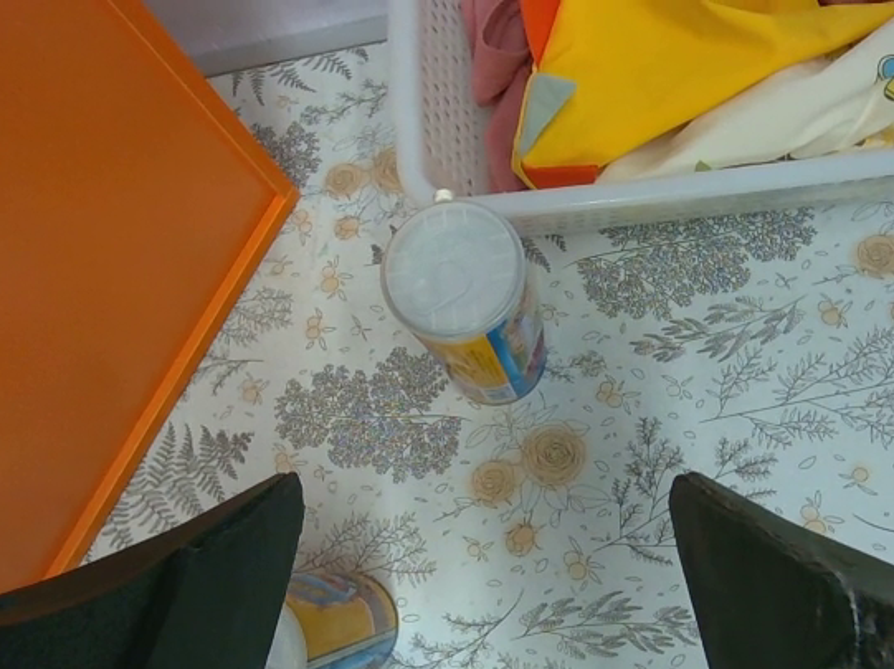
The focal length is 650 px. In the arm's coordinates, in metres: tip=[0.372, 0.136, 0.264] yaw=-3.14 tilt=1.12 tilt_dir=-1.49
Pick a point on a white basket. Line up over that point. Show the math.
White basket: at (438, 116)
Going straight down, the gripper lands at: (561, 535)
Offset right in the picture ≈ -0.061 m
Offset up in the picture ≈ 0.241 m
Picture right, in the arm's axes = (cos(yaw), sin(yaw)) = (cos(-3.14), sin(-3.14)) = (-1.000, -0.002)
Picture up, in the arm's axes = (-sin(yaw), cos(yaw)) = (0.002, -1.000)
Move = offset right × picture right + offset up × picture up = -0.061 × (-1.000, -0.002) + 0.241 × (0.002, -1.000) = (0.061, -0.241) m
Goal = tip + move = (0.372, 0.136) + (0.061, -0.241) = (0.433, -0.105) m
Distance to move = √(0.061² + (-0.241)²) = 0.249 m
Lined up to begin with (within 0.02 m)? 0.249 ≥ 0.02, so no
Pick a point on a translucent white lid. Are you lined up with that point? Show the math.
Translucent white lid: at (453, 268)
Going straight down, the gripper lands at: (561, 535)
Offset right in the picture ≈ -0.035 m
Offset up in the picture ≈ 0.109 m
Picture right, in the arm's axes = (cos(yaw), sin(yaw)) = (cos(-3.14), sin(-3.14)) = (-1.000, -0.002)
Picture up, in the arm's axes = (-sin(yaw), cos(yaw)) = (0.002, -1.000)
Move = offset right × picture right + offset up × picture up = -0.035 × (-1.000, -0.002) + 0.109 × (0.002, -1.000) = (0.035, -0.109) m
Goal = tip + move = (0.372, 0.136) + (0.035, -0.109) = (0.407, 0.027) m
Distance to move = √(0.035² + (-0.109)²) = 0.114 m
Lined up (within 0.02 m)? 0.114 ≥ 0.02, so no
